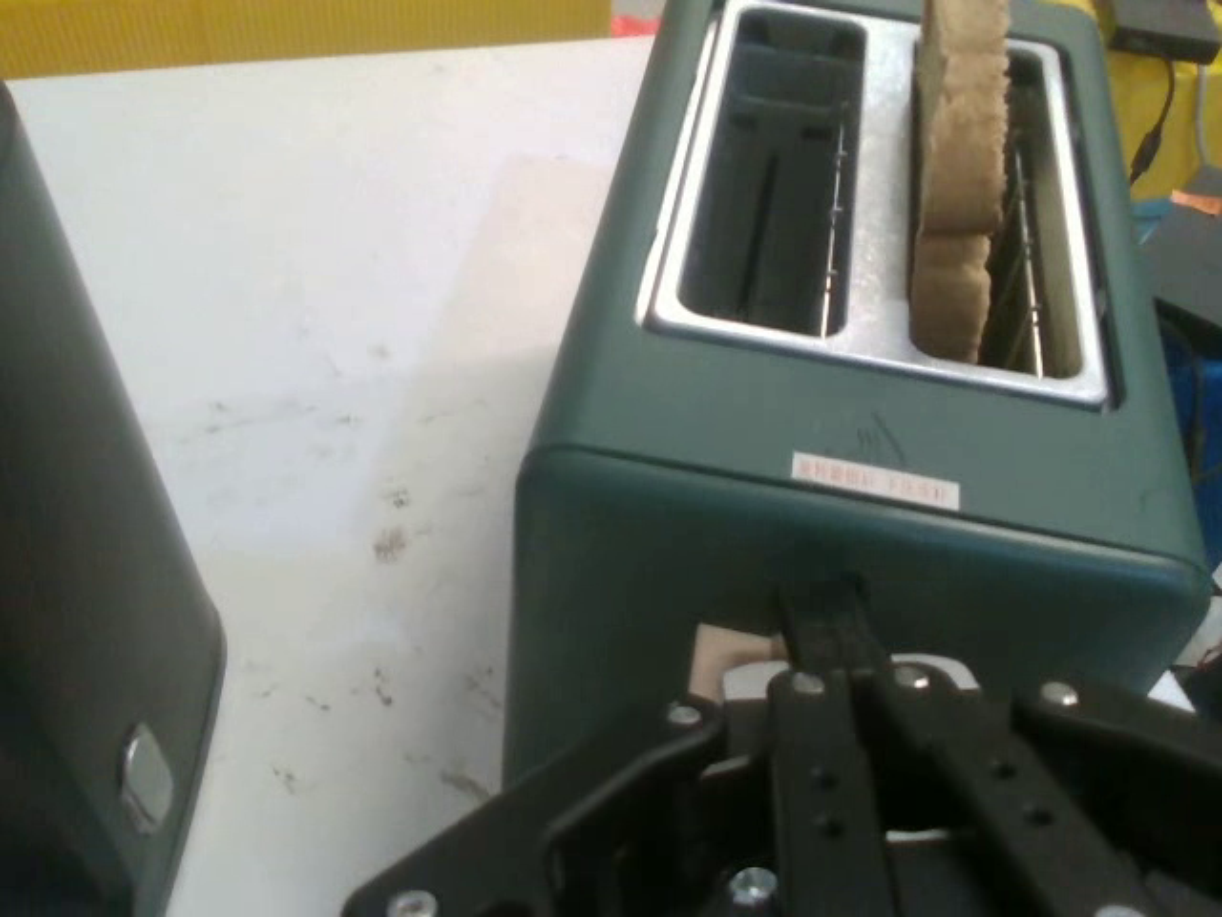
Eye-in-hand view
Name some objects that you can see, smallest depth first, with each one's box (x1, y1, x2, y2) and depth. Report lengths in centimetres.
1. green toaster: [504, 0, 1211, 781], 21.5 cm
2. bread slice: [909, 0, 1008, 363], 21.9 cm

